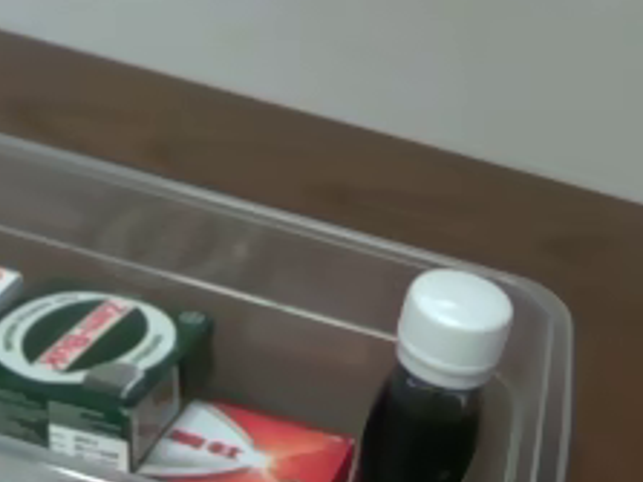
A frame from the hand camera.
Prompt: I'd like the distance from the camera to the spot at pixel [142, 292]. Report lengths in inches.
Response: Maybe 13.2 in.

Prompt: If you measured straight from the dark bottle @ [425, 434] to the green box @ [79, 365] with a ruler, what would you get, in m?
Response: Around 0.108 m, point to point.

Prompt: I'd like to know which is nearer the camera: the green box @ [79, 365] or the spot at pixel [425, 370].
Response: That would be the spot at pixel [425, 370].

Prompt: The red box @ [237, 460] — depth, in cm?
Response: Somewhere near 29.3 cm.

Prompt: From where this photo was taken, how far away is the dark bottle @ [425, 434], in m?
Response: 0.256 m or so.

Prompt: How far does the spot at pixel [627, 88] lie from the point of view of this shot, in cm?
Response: 57.2 cm or so.

